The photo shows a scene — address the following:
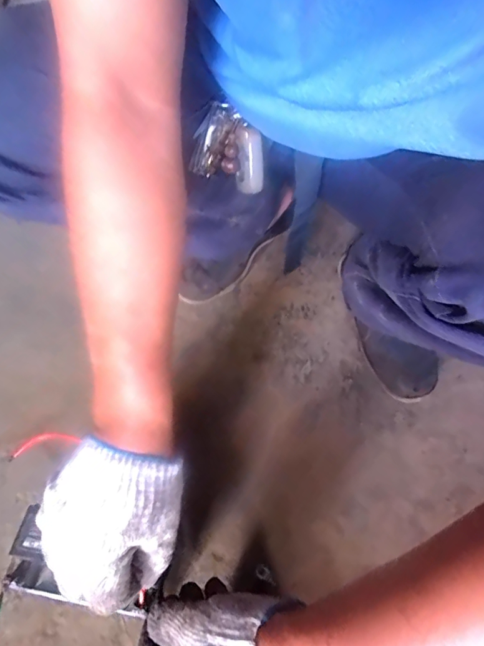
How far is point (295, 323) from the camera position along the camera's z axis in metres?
0.598

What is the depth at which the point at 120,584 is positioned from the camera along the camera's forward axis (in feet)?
0.891

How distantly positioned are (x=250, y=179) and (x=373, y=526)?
40.7cm

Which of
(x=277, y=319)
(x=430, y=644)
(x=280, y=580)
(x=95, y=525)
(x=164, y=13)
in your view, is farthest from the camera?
(x=277, y=319)

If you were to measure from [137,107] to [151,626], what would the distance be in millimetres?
382

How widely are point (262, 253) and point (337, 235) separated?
5.81 inches

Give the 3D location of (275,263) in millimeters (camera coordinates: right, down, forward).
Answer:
(57, -100, 662)

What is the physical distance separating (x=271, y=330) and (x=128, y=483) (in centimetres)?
35.9

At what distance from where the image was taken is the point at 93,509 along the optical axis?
0.267 meters

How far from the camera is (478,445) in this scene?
49.1cm

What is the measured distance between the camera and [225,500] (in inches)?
18.15

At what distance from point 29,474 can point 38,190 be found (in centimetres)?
32.2

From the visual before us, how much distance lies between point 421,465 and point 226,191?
0.428 m

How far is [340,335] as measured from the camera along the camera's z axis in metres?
0.589

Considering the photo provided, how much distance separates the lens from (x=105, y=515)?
0.264m

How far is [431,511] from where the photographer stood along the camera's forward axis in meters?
0.448

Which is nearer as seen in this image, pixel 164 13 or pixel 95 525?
pixel 164 13

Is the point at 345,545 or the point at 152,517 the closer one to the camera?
the point at 152,517

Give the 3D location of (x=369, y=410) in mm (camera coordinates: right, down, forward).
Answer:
(169, 116, 525)

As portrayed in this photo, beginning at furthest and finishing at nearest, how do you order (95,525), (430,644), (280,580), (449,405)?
(449,405) > (280,580) > (95,525) > (430,644)

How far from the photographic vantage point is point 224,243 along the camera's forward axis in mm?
556

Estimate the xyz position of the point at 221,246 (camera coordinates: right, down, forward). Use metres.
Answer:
(-0.029, -0.107, 0.555)

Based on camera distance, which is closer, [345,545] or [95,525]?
[95,525]
